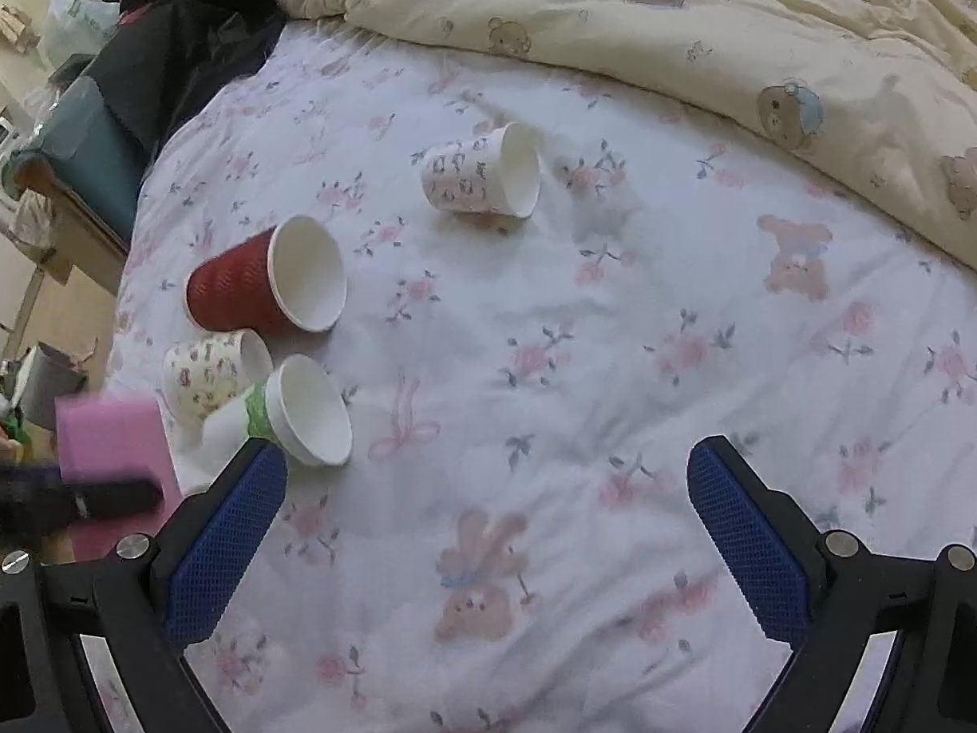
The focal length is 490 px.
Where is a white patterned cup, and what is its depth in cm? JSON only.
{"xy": [483, 171], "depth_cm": 33.4}
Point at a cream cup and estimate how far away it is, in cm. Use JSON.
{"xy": [215, 374], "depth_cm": 30.2}
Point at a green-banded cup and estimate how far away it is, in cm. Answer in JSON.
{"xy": [295, 414], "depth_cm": 26.3}
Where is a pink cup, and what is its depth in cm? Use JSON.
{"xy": [112, 442], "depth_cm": 14.9}
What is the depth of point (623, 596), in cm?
20.4
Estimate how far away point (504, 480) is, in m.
0.264
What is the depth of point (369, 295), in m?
0.372
